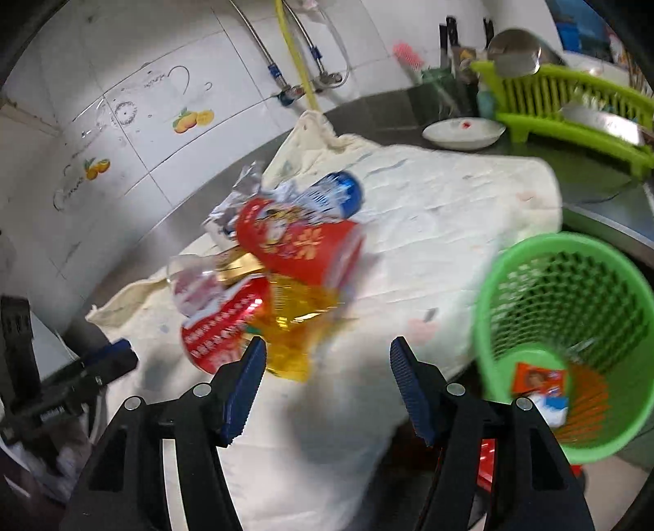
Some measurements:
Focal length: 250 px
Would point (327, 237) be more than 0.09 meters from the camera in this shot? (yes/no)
yes

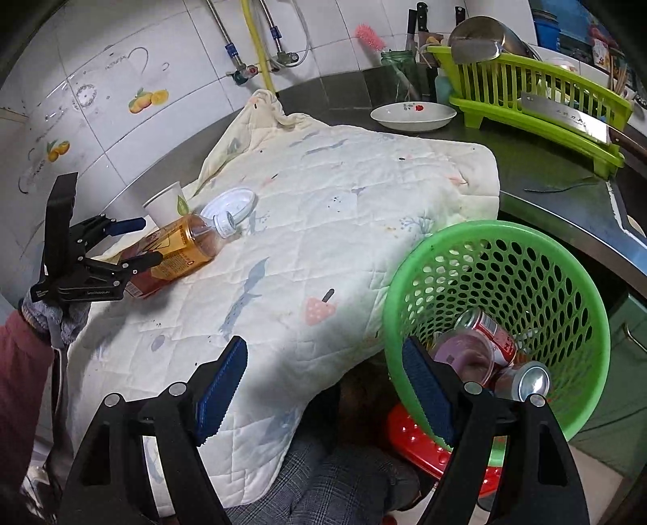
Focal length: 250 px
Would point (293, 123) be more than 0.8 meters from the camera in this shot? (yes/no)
no

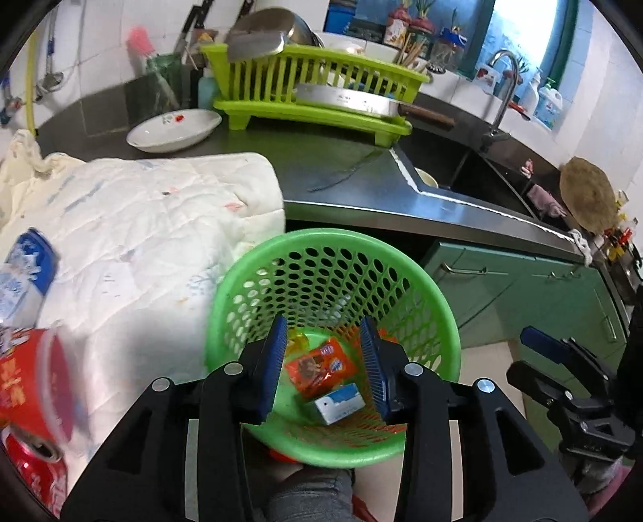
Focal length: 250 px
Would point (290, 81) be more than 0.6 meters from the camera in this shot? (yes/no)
no

